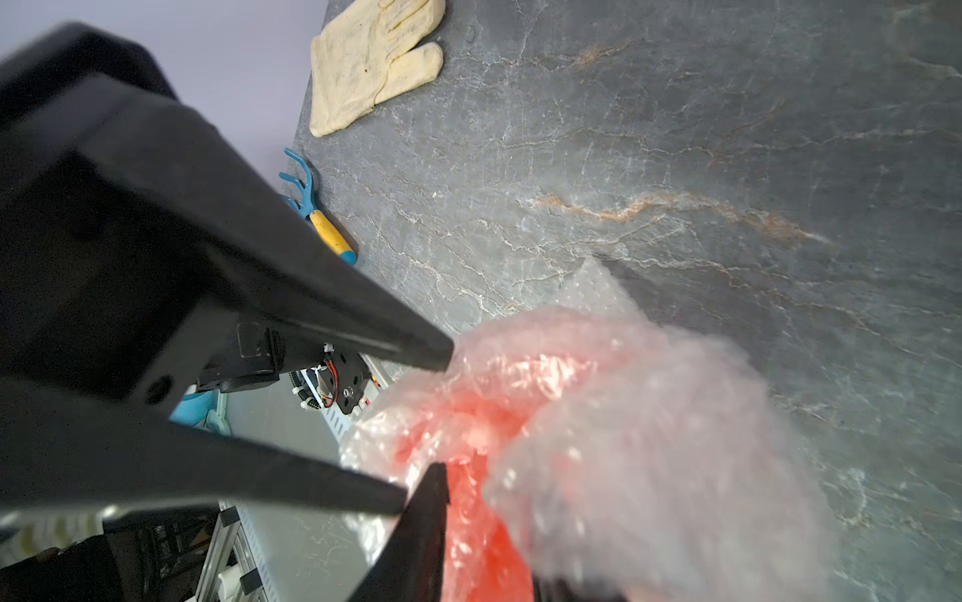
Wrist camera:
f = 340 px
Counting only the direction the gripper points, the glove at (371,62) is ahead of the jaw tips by 38.7 cm.
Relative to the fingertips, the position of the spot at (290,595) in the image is lower.
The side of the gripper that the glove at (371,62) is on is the left.
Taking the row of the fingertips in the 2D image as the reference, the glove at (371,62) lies above it.
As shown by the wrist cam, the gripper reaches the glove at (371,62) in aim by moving up.
